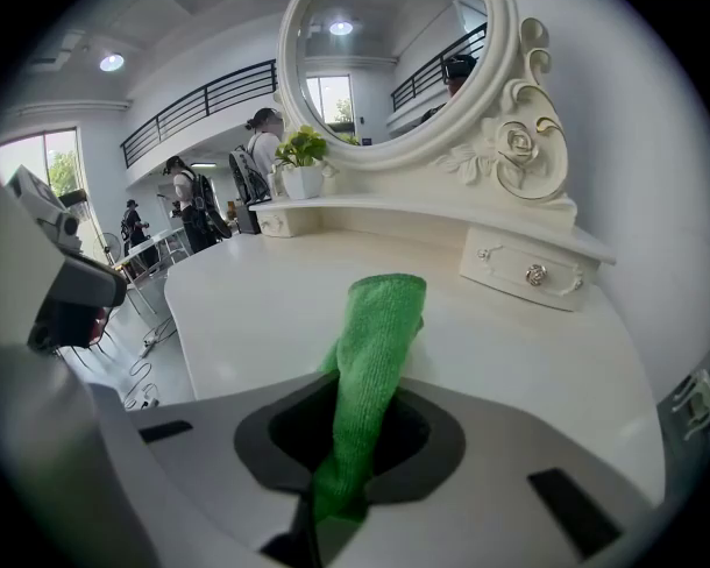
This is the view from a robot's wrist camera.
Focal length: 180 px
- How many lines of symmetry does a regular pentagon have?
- Five
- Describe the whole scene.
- A gripper with a green cloth is over a white dressing table that has a carved oval mirror, a small drawer and a potted plant with yellow-green leaves. Behind it is a bright room with white walls, large windows and a balcony with a black railing. Several people in dark clothing or wearing backpacks are standing in the background.
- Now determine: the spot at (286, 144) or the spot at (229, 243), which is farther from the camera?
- the spot at (229, 243)
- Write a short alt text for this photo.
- A wrist camera view of a gripper with a green cloth at a white dressing table with an ornate mirror.
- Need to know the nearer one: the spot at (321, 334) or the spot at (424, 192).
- the spot at (321, 334)
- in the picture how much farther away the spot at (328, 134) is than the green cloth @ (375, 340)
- 10.6 inches
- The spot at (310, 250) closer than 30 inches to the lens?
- yes
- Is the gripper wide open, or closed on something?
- Closed on something
